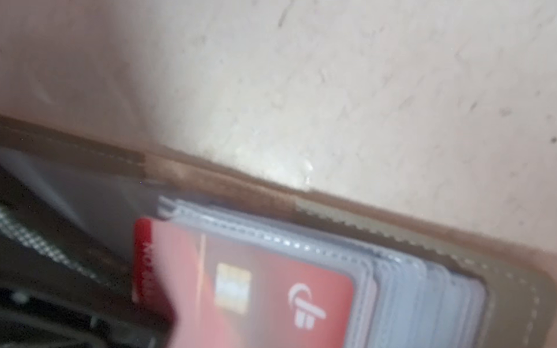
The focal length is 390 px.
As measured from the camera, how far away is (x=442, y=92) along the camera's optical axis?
7.3 cm

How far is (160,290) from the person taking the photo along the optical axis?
3.92 inches

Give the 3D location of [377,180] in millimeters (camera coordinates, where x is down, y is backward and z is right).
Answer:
(1, -82, 22)

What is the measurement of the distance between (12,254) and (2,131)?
0.06 meters

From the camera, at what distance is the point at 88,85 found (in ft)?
0.37

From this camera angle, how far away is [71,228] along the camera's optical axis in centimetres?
10.1

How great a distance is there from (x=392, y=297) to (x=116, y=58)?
0.09 meters

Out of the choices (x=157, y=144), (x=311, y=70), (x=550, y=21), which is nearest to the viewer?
(x=550, y=21)

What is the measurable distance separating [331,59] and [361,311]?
0.05 m

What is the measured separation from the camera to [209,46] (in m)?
0.09

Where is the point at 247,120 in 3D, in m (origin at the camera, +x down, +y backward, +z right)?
(-0.011, -0.093, -0.006)

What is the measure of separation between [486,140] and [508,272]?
0.03m

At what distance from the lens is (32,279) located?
83 millimetres

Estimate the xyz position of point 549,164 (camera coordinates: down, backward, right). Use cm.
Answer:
(-0.2, -6.7, 5.2)

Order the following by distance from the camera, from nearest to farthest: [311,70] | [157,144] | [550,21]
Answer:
[550,21] → [311,70] → [157,144]

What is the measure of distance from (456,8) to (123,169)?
8.6 cm

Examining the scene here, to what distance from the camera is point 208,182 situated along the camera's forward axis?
0.327 ft

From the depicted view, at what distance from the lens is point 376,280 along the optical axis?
0.08 meters

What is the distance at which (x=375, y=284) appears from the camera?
78mm

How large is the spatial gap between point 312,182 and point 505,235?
0.141ft

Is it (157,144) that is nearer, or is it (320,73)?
(320,73)

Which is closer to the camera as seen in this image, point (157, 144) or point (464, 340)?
point (464, 340)

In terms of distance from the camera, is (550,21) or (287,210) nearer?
(550,21)
